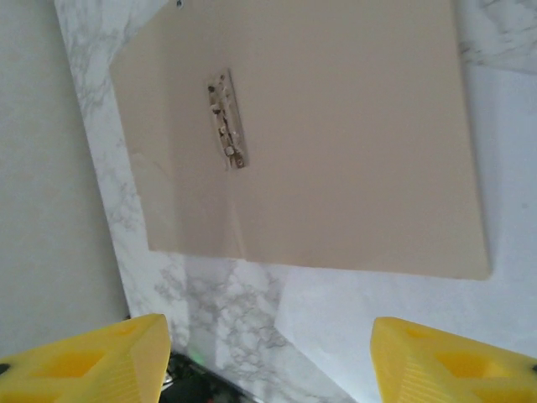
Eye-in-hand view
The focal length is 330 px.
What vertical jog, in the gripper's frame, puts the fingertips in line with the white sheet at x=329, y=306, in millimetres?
Move 145 millimetres down.

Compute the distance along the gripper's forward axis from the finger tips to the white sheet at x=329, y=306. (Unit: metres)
The white sheet at x=329, y=306 is 0.172 metres ahead.

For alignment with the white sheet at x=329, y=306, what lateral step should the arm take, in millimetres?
About 55 millimetres right.

